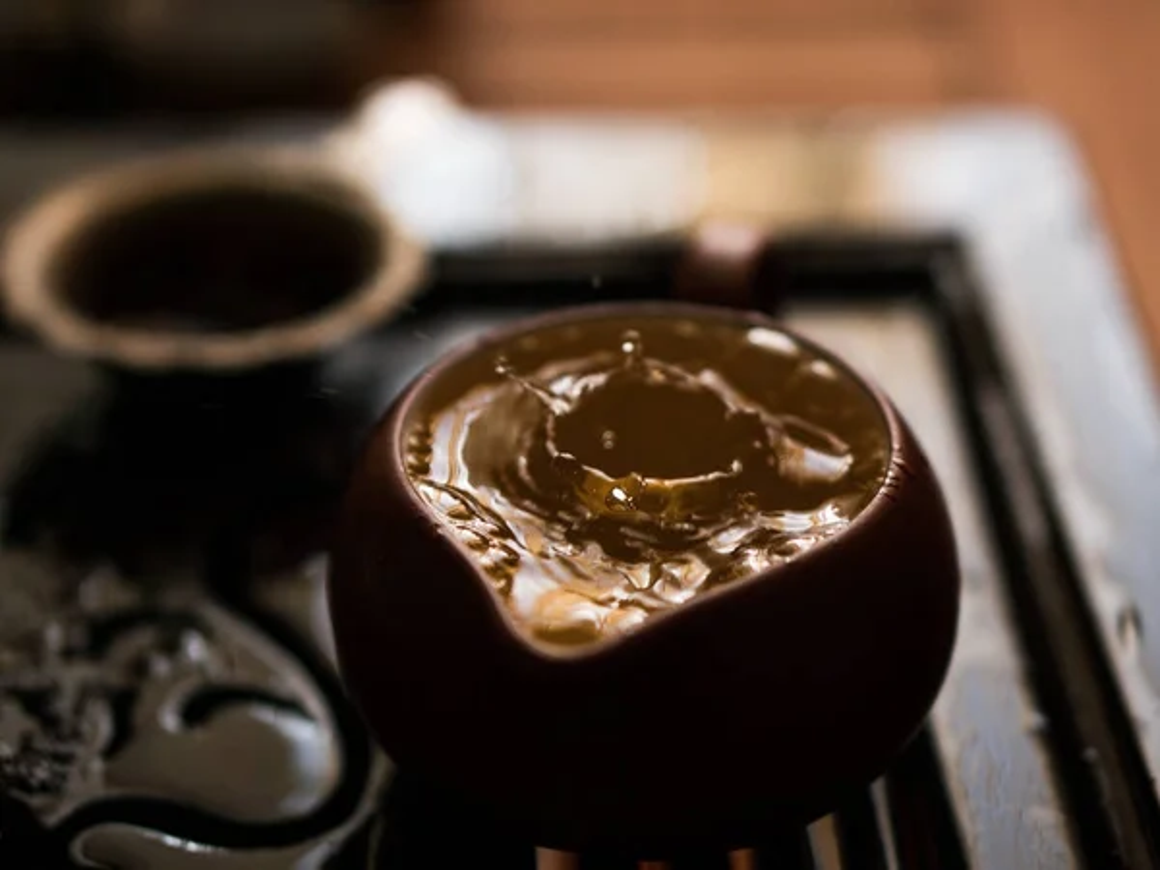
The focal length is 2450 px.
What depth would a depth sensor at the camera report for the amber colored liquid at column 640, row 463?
34.7 cm
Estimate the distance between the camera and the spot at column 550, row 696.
31.9 cm
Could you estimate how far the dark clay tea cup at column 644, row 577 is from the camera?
33.0 cm
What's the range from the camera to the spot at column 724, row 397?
35.8 cm
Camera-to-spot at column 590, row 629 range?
32.3 cm
